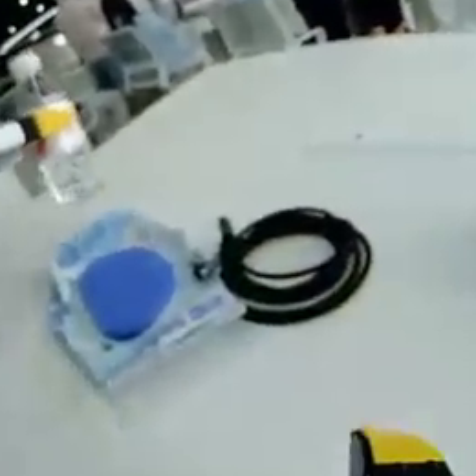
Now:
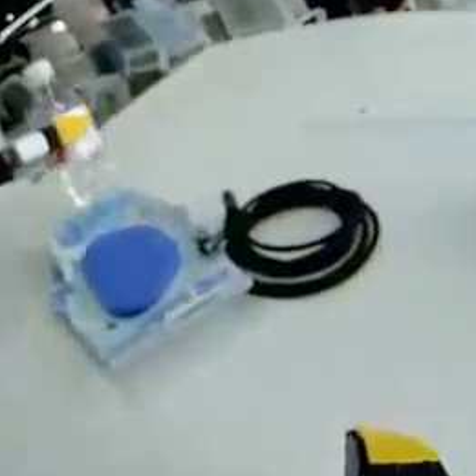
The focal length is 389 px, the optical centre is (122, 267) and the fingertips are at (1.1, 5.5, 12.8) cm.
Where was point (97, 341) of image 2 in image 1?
[93, 362]
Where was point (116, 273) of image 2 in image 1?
[112, 294]
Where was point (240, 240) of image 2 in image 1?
[235, 267]
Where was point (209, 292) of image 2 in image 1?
[203, 317]
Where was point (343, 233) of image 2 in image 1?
[336, 261]
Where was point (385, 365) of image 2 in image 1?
[375, 391]
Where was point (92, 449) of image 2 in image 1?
[87, 467]
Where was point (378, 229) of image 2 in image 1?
[370, 257]
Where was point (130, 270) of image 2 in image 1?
[126, 291]
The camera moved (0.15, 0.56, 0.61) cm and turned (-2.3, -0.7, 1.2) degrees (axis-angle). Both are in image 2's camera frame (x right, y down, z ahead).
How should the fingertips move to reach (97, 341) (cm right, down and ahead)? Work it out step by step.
Same point in image 1: (93, 362)
Lens distortion: small
Corrected for the turn = (93, 362) rotated by (2.3, 0.7, -1.2) degrees = (100, 346)
Shift in y = 346 - 341 = 5 px, too small to triangulate
Depth by eye ≈ 26.3 cm
Right of the camera = (x - centre x) × depth / focal length = (97 - 122) × 26.3 / 389 = -1.7 cm
Down from the camera = (y - centre y) × depth / focal length = (341 - 267) × 26.3 / 389 = 5.0 cm
Offset = (right, down, depth) - fingertips = (-1.7, 5.0, 26.3) - (1.1, 5.5, 12.8) = (-2.8, -0.5, 13.5) cm
Is that point where the fingertips would close? no
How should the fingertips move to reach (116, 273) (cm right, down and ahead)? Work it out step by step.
Same point in image 1: (112, 294)
Lens distortion: small
Corrected for the turn = (112, 294) rotated by (2.3, 0.7, -1.2) degrees = (117, 278)
Shift in y = 278 - 273 = 5 px, too small to triangulate
Depth by eye ≈ 30.6 cm
Right of the camera = (x - centre x) × depth / focal length = (116 - 122) × 30.6 / 389 = -0.5 cm
Down from the camera = (y - centre y) × depth / focal length = (273 - 267) × 30.6 / 389 = 0.5 cm
Offset = (right, down, depth) - fingertips = (-0.5, 0.5, 30.6) - (1.1, 5.5, 12.8) = (-1.6, -5.0, 17.8) cm
Is that point where the fingertips would close? no
